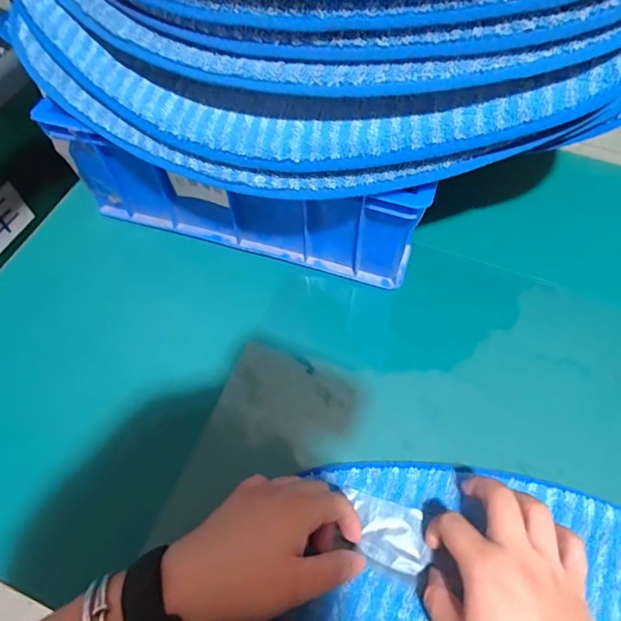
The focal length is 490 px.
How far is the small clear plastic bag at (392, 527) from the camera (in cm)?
35.5
